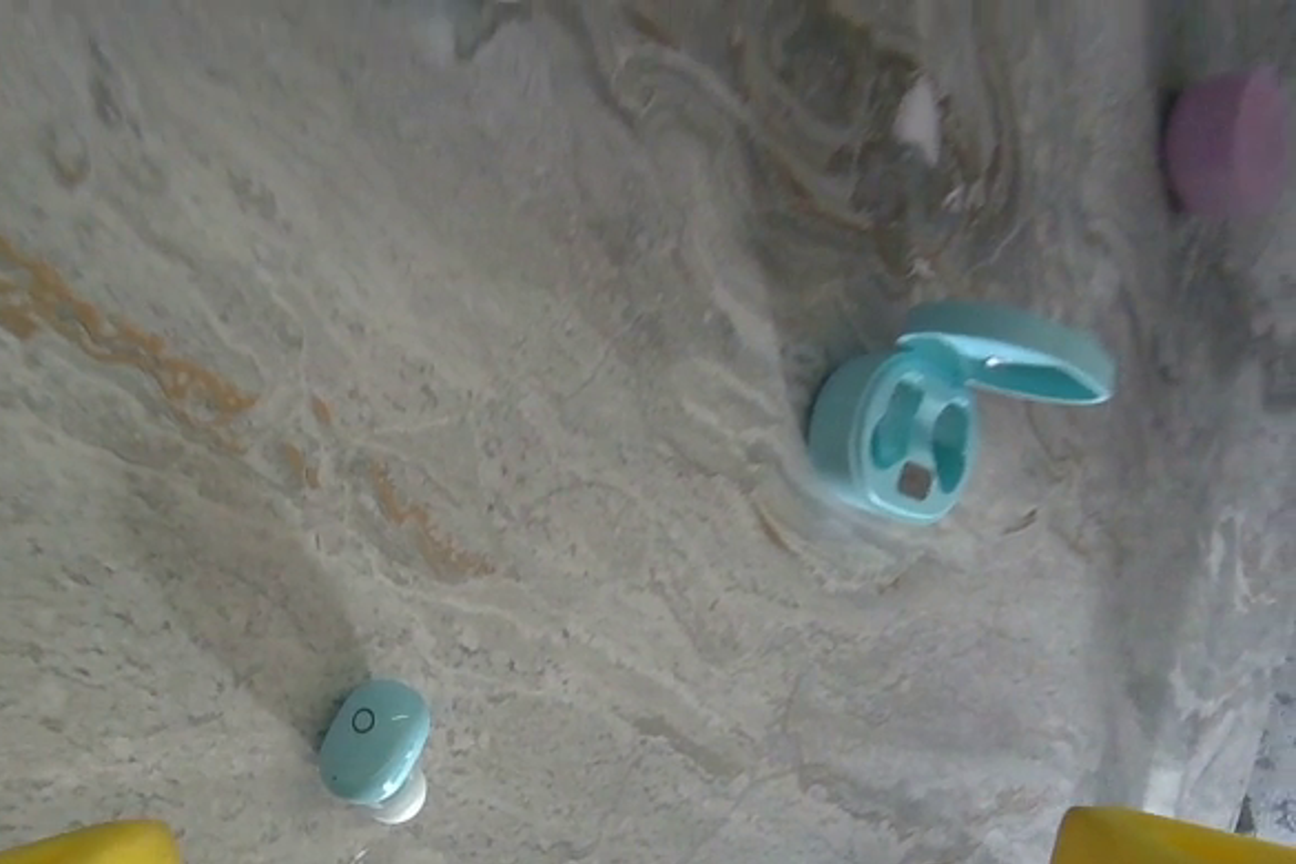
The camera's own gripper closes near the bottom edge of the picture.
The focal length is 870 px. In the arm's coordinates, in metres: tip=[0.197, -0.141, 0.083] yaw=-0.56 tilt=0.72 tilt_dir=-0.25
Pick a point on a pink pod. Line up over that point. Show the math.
Pink pod: pixel (1224, 138)
Where the gripper would land: (331, 656)
Gap right in the picture ≈ 0.318 m
Gap up in the picture ≈ 0.116 m
Picture right, in the arm's axes = (cos(yaw), sin(yaw)) = (cos(-0.56), sin(-0.56)) = (0.847, -0.531)
Picture up, in the arm's axes = (-sin(yaw), cos(yaw)) = (0.531, 0.847)
Move = gap right * picture right + gap up * picture up = 0.318 * (0.847, -0.531) + 0.116 * (0.531, 0.847) = (0.331, -0.071) m
Target = tip + move = (0.197, -0.141) + (0.331, -0.071) = (0.528, -0.212) m
Distance to move = sqrt(0.331^2 + (-0.071)^2) = 0.339 m
Lined up to begin with (within 0.02 m)? 0.339 >= 0.02, so no
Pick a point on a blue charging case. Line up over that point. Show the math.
Blue charging case: pixel (893, 437)
Where the gripper would land: (331, 656)
Gap right in the picture ≈ 0.141 m
Gap up in the picture ≈ 0.027 m
Picture right, in the arm's axes = (cos(yaw), sin(yaw)) = (cos(-0.56), sin(-0.56)) = (0.847, -0.531)
Picture up, in the arm's axes = (-sin(yaw), cos(yaw)) = (0.531, 0.847)
Move = gap right * picture right + gap up * picture up = 0.141 * (0.847, -0.531) + 0.027 * (0.531, 0.847) = (0.134, -0.052) m
Target = tip + move = (0.197, -0.141) + (0.134, -0.052) = (0.331, -0.193) m
Distance to move = sqrt(0.134^2 + (-0.052)^2) = 0.144 m
Lined up to begin with (within 0.02 m)? 0.144 >= 0.02, so no
